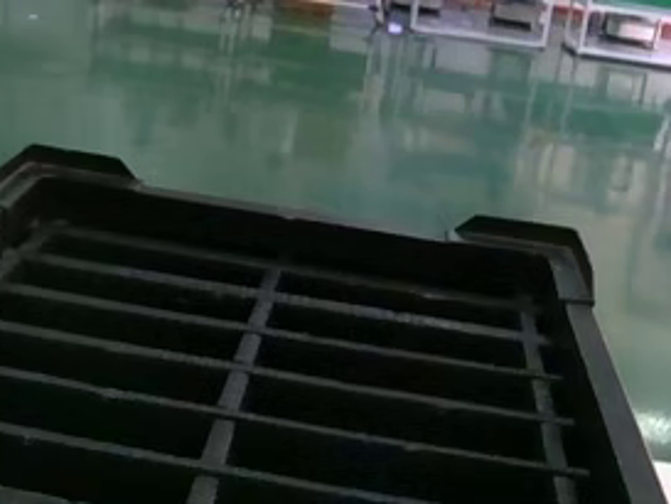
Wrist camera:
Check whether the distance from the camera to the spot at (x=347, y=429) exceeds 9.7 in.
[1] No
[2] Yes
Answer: [2]
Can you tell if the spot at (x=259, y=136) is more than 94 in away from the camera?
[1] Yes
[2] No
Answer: [1]
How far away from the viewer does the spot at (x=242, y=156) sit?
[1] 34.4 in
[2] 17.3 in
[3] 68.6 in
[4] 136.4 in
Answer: [4]
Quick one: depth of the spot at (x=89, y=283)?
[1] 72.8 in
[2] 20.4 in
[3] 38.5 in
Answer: [2]
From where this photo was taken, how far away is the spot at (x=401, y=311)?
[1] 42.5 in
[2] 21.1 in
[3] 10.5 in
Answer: [2]
